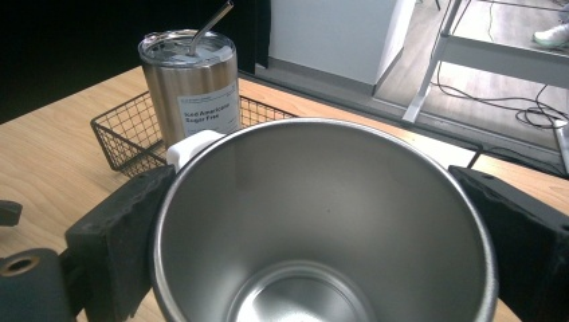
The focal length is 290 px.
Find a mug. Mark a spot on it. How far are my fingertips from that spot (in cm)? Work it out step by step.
Where the fingertips would meet: at (306, 183), depth ≈ 11.2 cm
Mug: at (301, 175), depth ≈ 10.4 cm
Forward = object depth - fingertip depth = 10.4 - 11.2 = -0.8 cm
Right of the fingertips ≈ -0.3 cm
Down from the fingertips ≈ -0.3 cm
Total distance = √(forward² + right² + down²) = √((-0.8)² + (-0.3)² + (-0.3)²) = 0.9 cm
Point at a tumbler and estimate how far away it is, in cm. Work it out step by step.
Location: (191, 81)
Edge pixels: (151, 91), (236, 72)
Size in pixels = √((236 - 151)² + (91 - 72)²) = 87 px
True size ≈ 7.9 cm
Depth = focal length · true size / size in pixels = 290 · 7.9 / 87 = 26.3 cm
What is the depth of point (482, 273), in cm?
6.6
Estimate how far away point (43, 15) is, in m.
0.83
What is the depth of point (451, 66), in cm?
226.0
